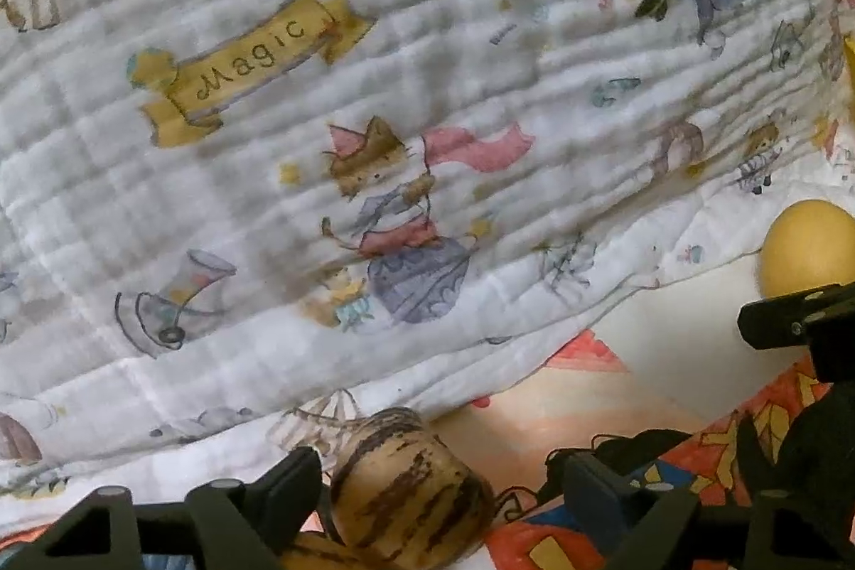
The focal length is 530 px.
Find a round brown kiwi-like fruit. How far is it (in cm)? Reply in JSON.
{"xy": [411, 509], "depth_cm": 13.7}
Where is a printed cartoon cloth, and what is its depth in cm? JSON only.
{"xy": [250, 146], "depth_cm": 14.1}
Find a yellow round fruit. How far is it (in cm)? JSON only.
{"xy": [814, 246], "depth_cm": 17.9}
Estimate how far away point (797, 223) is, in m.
0.19
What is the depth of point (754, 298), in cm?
22.2
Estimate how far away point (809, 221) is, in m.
0.18
